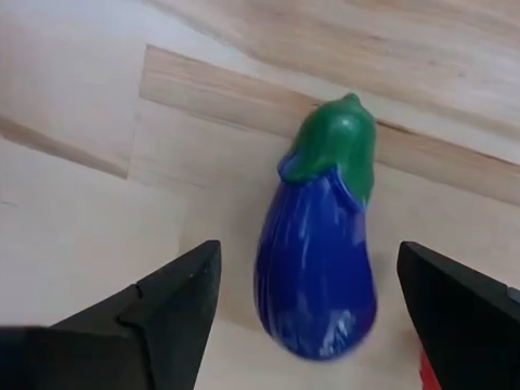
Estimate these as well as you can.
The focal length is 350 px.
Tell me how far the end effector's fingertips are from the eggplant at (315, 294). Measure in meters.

0.020 m

